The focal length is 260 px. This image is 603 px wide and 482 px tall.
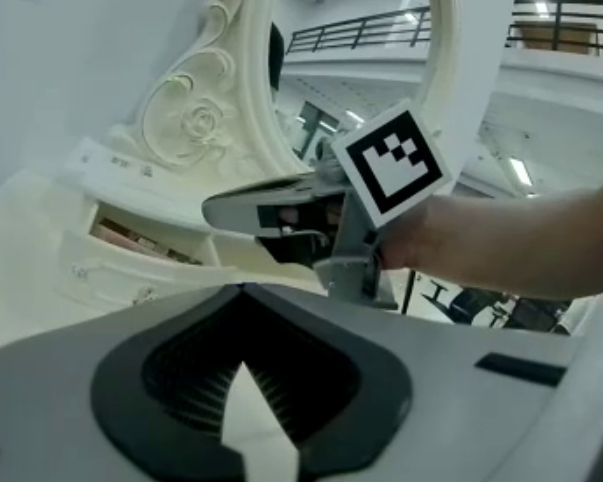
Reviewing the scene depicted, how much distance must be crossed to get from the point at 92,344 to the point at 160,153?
345 mm

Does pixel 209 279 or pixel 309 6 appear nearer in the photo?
pixel 209 279

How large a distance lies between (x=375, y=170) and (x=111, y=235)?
0.260 metres

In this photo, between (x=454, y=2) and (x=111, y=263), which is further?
(x=454, y=2)

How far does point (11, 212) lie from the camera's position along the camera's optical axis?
0.201 m

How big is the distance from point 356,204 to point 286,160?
294 mm

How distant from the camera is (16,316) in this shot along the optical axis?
14.8cm

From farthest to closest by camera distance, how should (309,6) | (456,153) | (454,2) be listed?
(456,153) → (454,2) → (309,6)

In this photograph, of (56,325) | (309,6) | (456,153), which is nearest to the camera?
(56,325)

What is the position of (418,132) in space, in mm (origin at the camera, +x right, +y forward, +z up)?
(82, 169, 68)

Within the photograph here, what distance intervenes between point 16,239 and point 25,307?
0.094m

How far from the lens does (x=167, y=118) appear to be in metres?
0.310

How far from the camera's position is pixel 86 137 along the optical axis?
0.279 meters

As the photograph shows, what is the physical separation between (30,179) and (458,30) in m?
0.937

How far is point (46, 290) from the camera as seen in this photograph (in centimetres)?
18.5

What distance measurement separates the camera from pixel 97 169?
0.236 meters

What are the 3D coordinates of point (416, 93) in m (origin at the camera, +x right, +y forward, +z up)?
(0.306, 0.594, 0.345)

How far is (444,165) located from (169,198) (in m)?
0.281

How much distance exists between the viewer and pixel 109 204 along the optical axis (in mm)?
236

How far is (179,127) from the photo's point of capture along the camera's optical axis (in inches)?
12.76

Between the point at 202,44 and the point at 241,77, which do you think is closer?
the point at 202,44

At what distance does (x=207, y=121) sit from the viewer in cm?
33.0

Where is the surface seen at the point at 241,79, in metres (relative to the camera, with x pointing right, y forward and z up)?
(-0.081, 0.328, 0.232)
